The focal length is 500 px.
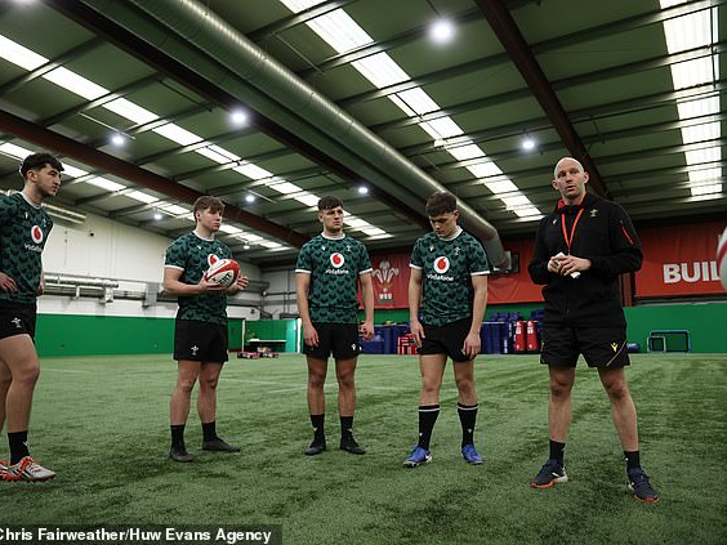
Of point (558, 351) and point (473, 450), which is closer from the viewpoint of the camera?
point (558, 351)

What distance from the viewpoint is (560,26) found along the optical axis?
328 inches

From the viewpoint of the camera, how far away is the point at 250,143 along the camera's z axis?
13.3 metres

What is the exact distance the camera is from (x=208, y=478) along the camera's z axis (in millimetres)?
2721

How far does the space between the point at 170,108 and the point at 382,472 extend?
35.5 ft

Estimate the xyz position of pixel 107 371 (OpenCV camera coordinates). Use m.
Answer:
(-5.40, 2.10, 10.78)

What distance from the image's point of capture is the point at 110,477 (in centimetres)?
276

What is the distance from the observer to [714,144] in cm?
1254

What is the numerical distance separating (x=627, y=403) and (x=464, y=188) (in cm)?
1464

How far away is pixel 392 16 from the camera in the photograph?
801 cm

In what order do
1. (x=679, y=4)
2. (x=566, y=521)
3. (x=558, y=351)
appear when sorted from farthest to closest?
(x=679, y=4), (x=558, y=351), (x=566, y=521)

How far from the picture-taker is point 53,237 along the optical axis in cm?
1872

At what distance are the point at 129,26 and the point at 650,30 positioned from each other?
26.9ft

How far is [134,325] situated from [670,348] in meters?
21.2

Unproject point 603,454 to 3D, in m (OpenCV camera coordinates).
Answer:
(1.51, 1.14, 3.09)

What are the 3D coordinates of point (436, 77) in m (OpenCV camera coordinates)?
(1.43, -3.81, 9.77)

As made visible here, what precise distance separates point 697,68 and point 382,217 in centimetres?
1212

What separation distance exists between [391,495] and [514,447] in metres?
1.31

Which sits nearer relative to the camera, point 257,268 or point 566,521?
point 566,521

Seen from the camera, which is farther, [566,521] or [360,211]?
[360,211]

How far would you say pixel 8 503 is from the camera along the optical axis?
2.34 metres

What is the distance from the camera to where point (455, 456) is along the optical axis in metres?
3.14

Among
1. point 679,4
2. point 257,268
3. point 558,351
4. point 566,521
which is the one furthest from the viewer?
point 257,268
